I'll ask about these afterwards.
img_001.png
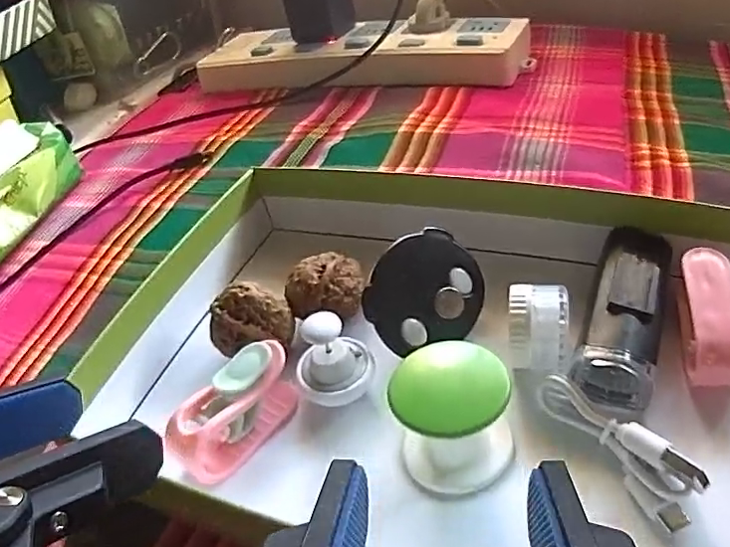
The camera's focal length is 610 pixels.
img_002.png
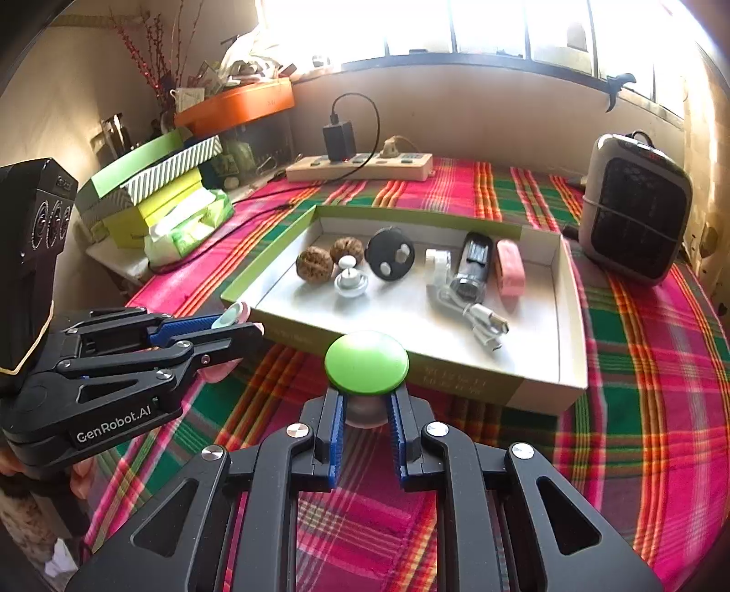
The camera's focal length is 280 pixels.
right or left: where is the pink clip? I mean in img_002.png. Right
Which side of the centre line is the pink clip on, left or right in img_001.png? Left
